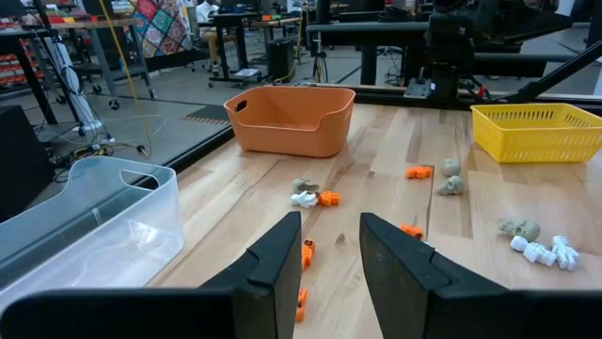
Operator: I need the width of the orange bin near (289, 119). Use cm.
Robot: 19.3 cm.
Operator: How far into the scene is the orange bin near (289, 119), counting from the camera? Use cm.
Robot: 60.0 cm.
